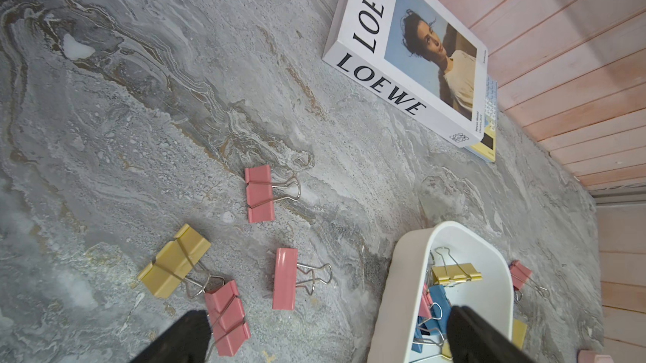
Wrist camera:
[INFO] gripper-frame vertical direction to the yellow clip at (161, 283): down
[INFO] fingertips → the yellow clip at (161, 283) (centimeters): 16
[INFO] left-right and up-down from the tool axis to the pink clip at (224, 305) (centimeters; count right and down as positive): [-9, 10]
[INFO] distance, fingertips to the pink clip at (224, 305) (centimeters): 16
